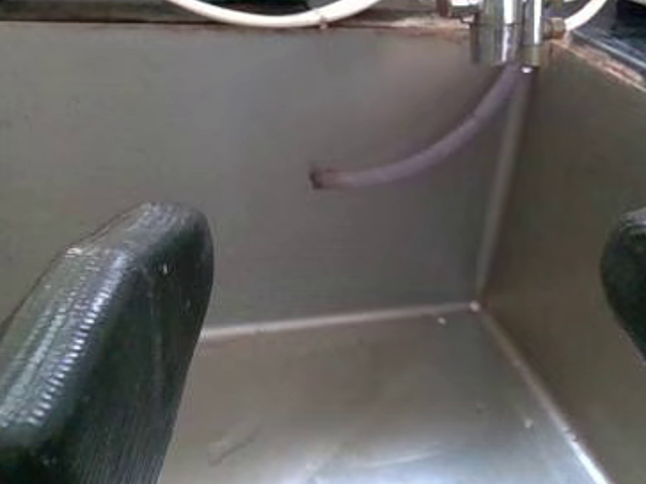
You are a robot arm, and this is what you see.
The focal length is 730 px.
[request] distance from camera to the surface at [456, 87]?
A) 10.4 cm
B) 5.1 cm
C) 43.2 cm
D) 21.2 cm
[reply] C
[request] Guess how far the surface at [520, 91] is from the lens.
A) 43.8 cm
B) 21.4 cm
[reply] A
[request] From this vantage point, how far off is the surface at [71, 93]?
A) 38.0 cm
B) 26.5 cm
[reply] A
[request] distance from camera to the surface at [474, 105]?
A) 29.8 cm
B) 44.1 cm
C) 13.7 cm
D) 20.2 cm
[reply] B
